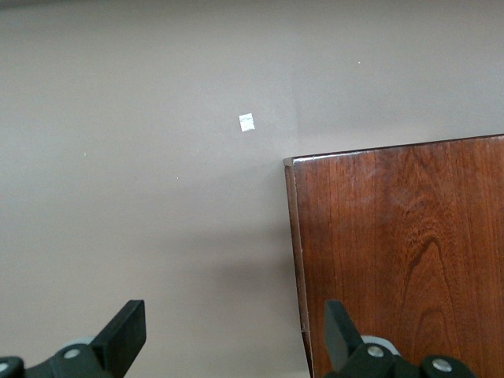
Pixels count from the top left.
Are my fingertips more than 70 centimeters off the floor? No.
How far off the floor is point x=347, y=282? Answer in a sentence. Its height is 21.0 centimeters.
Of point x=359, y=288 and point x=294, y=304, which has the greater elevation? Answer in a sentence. It's point x=359, y=288.
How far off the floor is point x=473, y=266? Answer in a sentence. It's 20.9 centimeters up.
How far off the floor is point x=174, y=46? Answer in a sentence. It's 0.0 centimeters up.
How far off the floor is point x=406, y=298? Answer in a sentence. It's 21.0 centimeters up.
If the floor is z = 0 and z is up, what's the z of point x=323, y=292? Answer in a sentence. Its height is 21.0 centimeters.
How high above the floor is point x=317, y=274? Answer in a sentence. It's 21.0 centimeters up.
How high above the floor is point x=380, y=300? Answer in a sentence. It's 21.0 centimeters up.
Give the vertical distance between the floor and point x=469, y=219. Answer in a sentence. It's 20.9 centimeters up.
